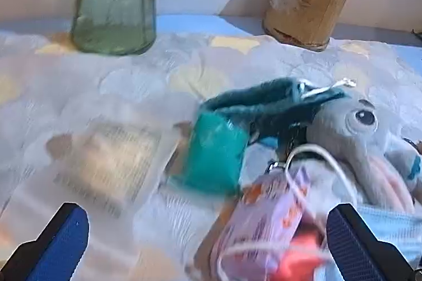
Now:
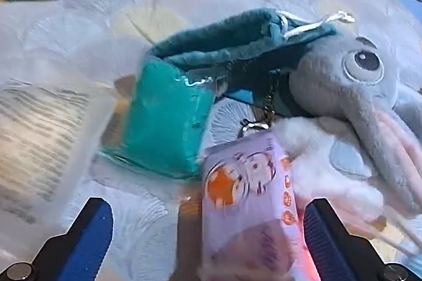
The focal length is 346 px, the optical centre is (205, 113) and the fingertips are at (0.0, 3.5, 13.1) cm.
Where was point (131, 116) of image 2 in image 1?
[191, 152]
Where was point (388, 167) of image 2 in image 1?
[376, 197]
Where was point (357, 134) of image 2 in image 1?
[354, 172]
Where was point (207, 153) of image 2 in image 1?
[242, 183]
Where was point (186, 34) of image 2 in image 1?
[232, 94]
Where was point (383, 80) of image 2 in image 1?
[376, 132]
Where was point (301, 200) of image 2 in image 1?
[310, 218]
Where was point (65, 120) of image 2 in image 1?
[145, 149]
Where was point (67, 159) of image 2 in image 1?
[144, 177]
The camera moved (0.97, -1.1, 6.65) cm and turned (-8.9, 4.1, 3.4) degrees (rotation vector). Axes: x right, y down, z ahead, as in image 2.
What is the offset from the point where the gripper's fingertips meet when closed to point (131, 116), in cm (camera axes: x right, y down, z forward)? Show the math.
Match in image 1: (191, 152)
Lens distortion: small
Without the rotation = (191, 152) rotated by (8.9, -4.1, -3.4) degrees = (167, 100)
Shift in x = 167 - 131 = 36 px
Pixels from centre = 167 - 205 = -38 px
Depth = (focal length * move right - pixels from centre * move ahead) / shift = (346 * 0.97 - (-38) * 6.65) / 36 = (335.62 - (-252.7)) / 36 = 588.32 / 36 = 16.3 cm
Right of the camera = (x - centre x) * depth / focal length = (131 - 205) * 16.3 / 346 = -3.5 cm
Down from the camera = (y - centre y) * depth / focal length = (116 - 113) * 16.3 / 346 = 0.1 cm
Offset = (right, down, depth) - fingertips = (-3.5, 0.1, 16.3) - (0.0, 3.5, 13.1) = (-3.5, -3.4, 3.2) cm
Would closing now pinch that exact spot? no
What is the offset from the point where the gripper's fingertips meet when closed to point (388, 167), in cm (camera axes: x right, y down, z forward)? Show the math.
Match in image 1: (376, 197)
Lens distortion: too large to triangulate
Estimated depth ~ 15.3 cm
Right of the camera ~ 9.1 cm
Down from the camera ~ 2.7 cm
Offset = (right, down, depth) - fingertips = (9.1, 2.7, 15.3) - (0.0, 3.5, 13.1) = (9.1, -0.8, 2.2) cm
Would closing now pinch that exact spot? no
